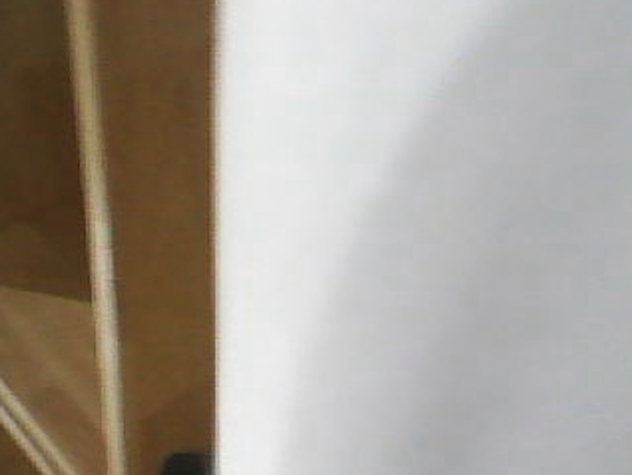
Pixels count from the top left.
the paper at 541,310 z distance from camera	17 cm
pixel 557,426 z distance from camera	17 cm
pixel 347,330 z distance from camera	18 cm
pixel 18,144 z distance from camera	74 cm
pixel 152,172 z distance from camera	41 cm
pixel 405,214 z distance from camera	17 cm
